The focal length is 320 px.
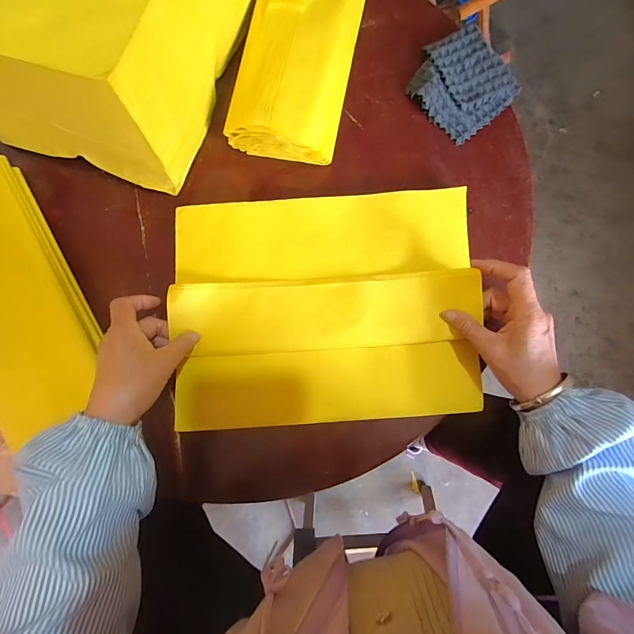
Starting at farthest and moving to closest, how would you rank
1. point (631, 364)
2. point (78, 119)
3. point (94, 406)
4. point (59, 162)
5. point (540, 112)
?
point (540, 112) > point (631, 364) > point (59, 162) > point (78, 119) > point (94, 406)

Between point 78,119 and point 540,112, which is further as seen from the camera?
point 540,112

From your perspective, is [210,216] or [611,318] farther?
[611,318]

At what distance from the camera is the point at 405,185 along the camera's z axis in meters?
0.436

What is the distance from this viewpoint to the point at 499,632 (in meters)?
0.202

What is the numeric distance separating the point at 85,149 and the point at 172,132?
0.400 ft

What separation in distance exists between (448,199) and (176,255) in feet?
1.119

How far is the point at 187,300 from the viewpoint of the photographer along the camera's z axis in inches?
14.23

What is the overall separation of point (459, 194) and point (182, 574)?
2.018 ft

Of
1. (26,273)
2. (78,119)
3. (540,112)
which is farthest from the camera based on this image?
(540,112)

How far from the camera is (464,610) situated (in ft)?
0.723

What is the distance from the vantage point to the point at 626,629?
0.228 meters

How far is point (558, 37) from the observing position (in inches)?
41.20

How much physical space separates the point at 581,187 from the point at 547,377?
0.935 m

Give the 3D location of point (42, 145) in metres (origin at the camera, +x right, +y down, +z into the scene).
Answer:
(-0.351, -0.219, 0.411)

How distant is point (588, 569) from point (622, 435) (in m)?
0.121

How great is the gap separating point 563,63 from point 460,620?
149.4 centimetres

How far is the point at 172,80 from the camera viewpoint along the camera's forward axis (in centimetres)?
31.6

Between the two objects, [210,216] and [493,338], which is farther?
[210,216]

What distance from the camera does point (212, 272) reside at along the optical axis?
39.3 cm

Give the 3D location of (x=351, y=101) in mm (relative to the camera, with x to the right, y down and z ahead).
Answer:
(46, -286, 427)

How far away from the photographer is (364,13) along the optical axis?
1.454 ft

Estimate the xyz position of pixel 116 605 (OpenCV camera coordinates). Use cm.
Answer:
(-16.0, 23.0, 25.7)
